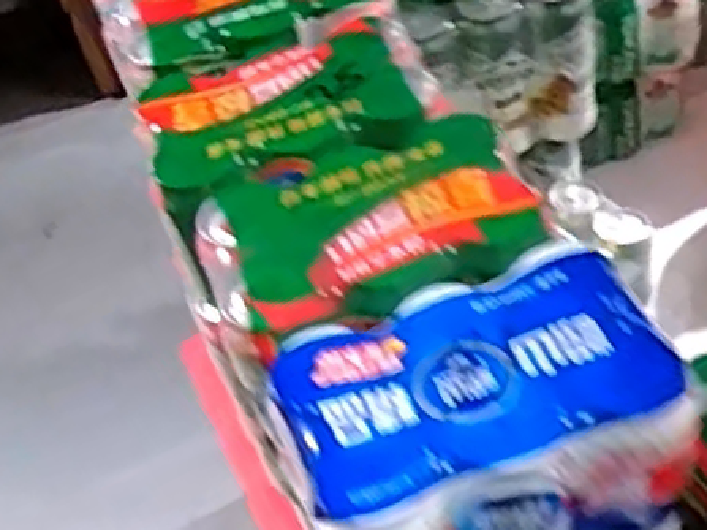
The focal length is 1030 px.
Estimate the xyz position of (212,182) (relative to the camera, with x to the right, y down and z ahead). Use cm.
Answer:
(-8.5, -5.0, 65.7)

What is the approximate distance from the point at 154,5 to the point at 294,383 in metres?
0.400

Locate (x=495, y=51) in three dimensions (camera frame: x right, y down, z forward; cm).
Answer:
(13.5, -20.2, 97.6)

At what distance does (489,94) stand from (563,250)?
0.485 meters

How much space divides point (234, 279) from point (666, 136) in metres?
0.867

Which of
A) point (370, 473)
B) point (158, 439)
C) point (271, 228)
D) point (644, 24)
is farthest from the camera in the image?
point (158, 439)

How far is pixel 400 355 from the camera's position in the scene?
20.91 inches

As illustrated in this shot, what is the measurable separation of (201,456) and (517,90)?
133.7 cm

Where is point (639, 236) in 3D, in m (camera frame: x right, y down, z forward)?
(0.298, -0.030, 1.052)

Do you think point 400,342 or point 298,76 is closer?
point 400,342

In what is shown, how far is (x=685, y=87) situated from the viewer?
1367 millimetres

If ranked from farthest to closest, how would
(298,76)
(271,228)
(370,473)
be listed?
(298,76), (271,228), (370,473)

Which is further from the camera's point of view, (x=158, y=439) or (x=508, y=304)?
(x=158, y=439)

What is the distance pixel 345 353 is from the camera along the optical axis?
0.533 m

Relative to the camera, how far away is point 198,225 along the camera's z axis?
0.629 metres

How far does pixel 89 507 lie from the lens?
7.169 ft

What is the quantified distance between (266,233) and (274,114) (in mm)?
109

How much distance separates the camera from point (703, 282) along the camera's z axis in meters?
1.173

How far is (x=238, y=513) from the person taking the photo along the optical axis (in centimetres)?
205.0

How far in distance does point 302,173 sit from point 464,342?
0.603ft

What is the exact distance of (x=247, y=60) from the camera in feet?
2.447

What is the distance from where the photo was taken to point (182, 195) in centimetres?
65.6

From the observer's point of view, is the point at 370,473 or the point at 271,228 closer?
the point at 370,473
